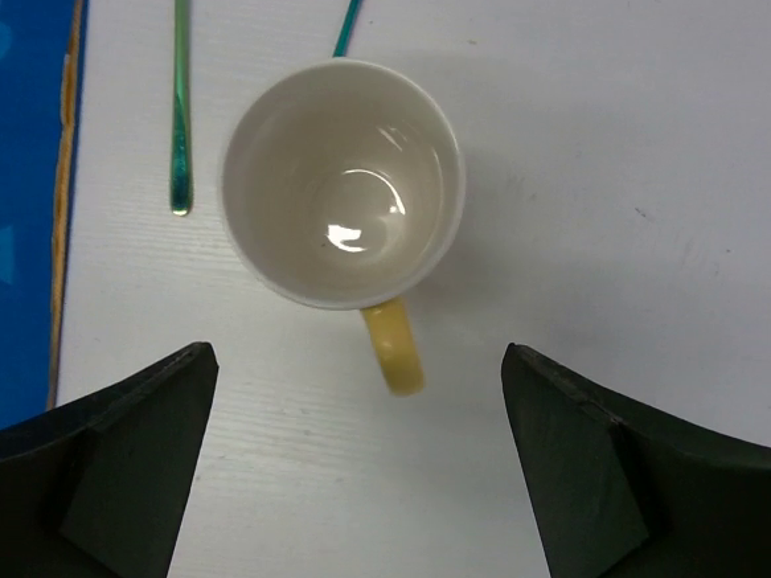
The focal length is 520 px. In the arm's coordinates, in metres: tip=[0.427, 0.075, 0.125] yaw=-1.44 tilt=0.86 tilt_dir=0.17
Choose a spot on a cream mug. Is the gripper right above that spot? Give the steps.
Cream mug: at (343, 188)
Going straight down, the gripper lands at: (360, 341)
Gap right in the image ≈ -0.012 m
Gap up in the image ≈ 0.067 m
Image right, in the arm's axes = (cos(yaw), sin(yaw)) = (cos(-1.44), sin(-1.44)) = (0.130, -0.991)
Image up, in the arm's axes = (-sin(yaw), cos(yaw)) = (0.991, 0.130)
Move = gap right × image right + gap up × image up = -0.012 × (0.130, -0.991) + 0.067 × (0.991, 0.130) = (0.065, 0.021) m
Goal = tip + move = (0.427, 0.075) + (0.065, 0.021) = (0.492, 0.096) m
Distance to move = √(0.065² + 0.021²) = 0.068 m
Lined up (within 0.02 m)? 0.068 ≥ 0.02, so no
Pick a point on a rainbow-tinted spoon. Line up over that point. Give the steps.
Rainbow-tinted spoon: at (343, 36)
Going straight down, the gripper lands at: (360, 341)
Gap right in the image ≈ -0.012 m
Gap up in the image ≈ 0.144 m
Image right, in the arm's axes = (cos(yaw), sin(yaw)) = (cos(-1.44), sin(-1.44)) = (0.130, -0.991)
Image up, in the arm's axes = (-sin(yaw), cos(yaw)) = (0.991, 0.130)
Move = gap right × image right + gap up × image up = -0.012 × (0.130, -0.991) + 0.144 × (0.991, 0.130) = (0.141, 0.031) m
Goal = tip + move = (0.427, 0.075) + (0.141, 0.031) = (0.568, 0.106) m
Distance to move = √(0.141² + 0.031²) = 0.144 m
Lined up already (within 0.02 m)? 0.144 ≥ 0.02, so no
